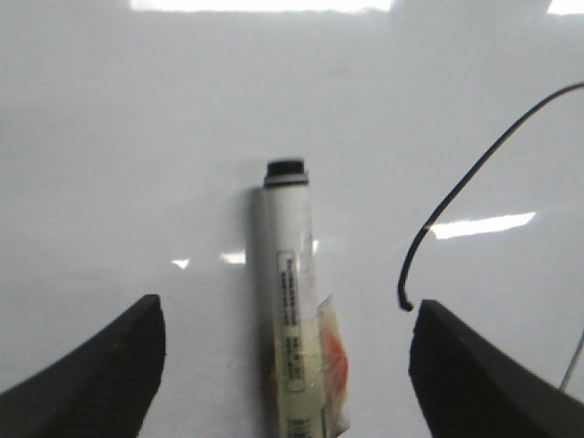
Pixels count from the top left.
Estimate the camera's range to the marker at (287, 311).
It's roughly 0.149 m from the lens.

